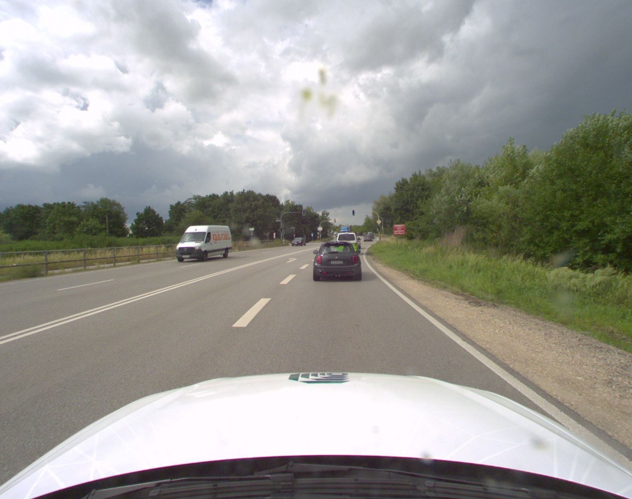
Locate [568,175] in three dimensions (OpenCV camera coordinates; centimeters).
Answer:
(1067, -313, 1533)

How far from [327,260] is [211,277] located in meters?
5.46

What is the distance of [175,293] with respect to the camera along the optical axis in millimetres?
10567

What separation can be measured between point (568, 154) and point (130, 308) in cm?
1658

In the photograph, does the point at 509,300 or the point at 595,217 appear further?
the point at 595,217

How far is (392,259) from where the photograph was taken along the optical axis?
76.9 feet

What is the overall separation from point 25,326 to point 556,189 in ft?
56.5

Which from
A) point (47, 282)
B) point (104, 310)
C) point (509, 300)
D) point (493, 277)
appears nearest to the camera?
point (104, 310)

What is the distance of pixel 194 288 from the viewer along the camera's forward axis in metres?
11.6

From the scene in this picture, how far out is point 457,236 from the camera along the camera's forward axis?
23754 millimetres

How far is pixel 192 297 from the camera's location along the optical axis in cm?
967

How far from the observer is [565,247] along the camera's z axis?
556 inches

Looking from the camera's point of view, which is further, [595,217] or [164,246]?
[164,246]

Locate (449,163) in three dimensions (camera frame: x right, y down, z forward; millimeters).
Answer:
(12195, -7787, 32981)

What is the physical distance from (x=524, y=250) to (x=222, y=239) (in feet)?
69.7

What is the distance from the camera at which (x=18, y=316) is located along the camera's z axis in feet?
25.0

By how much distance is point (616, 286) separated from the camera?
8358 millimetres

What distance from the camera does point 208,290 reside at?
11.0 metres

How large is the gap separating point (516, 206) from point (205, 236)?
21.2 meters

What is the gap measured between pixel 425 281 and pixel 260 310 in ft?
22.7

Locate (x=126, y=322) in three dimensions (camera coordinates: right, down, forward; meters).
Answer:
(-3.50, 1.32, 6.68)

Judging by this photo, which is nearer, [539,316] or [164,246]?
[539,316]

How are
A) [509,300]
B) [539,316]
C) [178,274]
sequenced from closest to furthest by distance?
[539,316], [509,300], [178,274]
